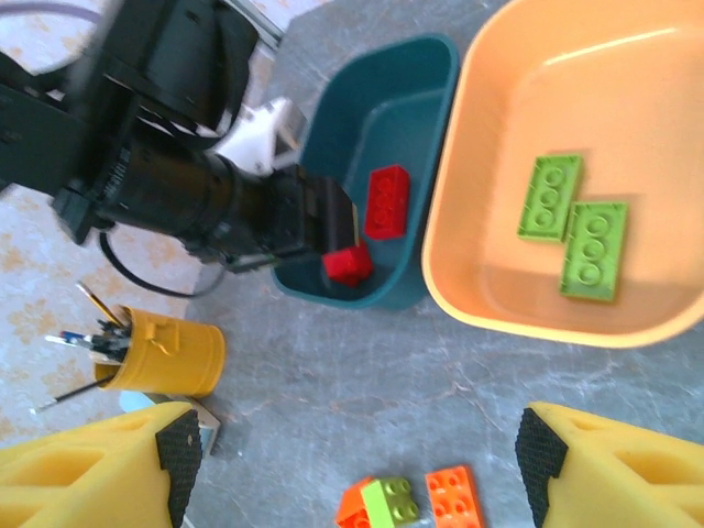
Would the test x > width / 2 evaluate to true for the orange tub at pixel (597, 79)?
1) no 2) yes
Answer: 2) yes
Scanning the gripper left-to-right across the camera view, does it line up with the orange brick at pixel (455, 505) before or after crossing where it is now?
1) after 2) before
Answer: 1) after
